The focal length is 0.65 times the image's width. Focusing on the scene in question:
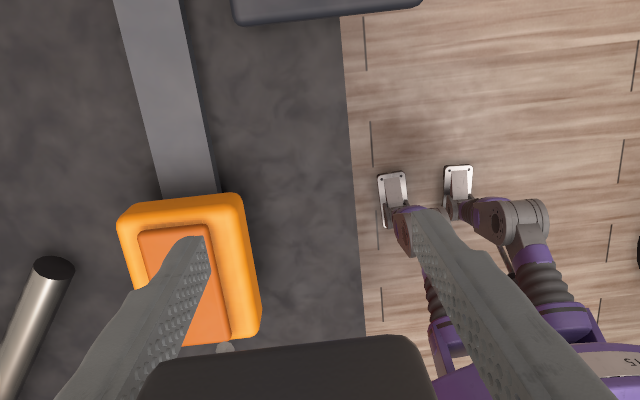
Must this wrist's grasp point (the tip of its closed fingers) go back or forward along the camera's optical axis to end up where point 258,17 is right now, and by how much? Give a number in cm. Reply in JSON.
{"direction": "forward", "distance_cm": 15.4}

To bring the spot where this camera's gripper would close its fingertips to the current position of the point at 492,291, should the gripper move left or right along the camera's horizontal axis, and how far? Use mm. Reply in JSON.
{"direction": "right", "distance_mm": 48}

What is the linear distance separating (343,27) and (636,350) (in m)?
0.945

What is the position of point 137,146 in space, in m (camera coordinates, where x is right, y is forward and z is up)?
(-0.165, 0.383, 0.049)

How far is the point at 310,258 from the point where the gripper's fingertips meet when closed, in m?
0.263

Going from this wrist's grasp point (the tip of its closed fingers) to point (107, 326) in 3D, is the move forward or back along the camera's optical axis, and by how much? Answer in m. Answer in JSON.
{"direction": "back", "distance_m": 0.055}

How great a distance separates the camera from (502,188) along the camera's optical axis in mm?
1307

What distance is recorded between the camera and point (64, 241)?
0.413 m

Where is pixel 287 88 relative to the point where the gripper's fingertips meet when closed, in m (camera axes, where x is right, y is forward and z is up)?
(-0.024, 0.201, 0.114)

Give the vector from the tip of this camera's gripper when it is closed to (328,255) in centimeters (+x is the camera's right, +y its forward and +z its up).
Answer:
(1.3, 25.9, -4.0)

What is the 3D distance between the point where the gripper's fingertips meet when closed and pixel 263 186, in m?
0.239

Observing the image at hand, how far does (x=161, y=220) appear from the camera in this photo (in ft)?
1.098

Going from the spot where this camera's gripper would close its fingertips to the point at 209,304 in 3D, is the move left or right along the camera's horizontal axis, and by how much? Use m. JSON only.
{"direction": "left", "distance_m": 0.087}

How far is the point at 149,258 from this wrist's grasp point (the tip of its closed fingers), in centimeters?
21.1

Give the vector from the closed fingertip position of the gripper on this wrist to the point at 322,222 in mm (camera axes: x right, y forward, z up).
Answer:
(7, 247, -5)

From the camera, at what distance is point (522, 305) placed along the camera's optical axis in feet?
0.333

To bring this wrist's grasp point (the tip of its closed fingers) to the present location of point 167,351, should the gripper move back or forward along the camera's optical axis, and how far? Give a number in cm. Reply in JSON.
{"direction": "back", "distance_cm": 5.1}

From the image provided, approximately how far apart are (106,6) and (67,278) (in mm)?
247

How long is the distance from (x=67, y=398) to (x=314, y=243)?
1.105 feet

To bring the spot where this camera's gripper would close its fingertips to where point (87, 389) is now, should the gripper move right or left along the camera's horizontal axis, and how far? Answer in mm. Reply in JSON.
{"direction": "left", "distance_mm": 46}
